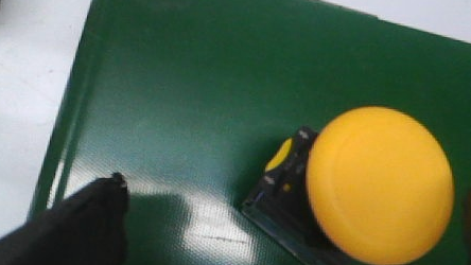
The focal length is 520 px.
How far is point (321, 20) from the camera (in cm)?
21.2
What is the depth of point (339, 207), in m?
0.122
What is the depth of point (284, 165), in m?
0.160
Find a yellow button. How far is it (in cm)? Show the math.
Pixel: (379, 170)
Endpoints: (308, 186), (452, 186)
Size in the image = 452 - 308 = 144 px
Physical size ~ 3.6 cm
Distance from the camera = focal length * physical size / size in the image = 520 * 3.6 / 144 = 13.0 cm
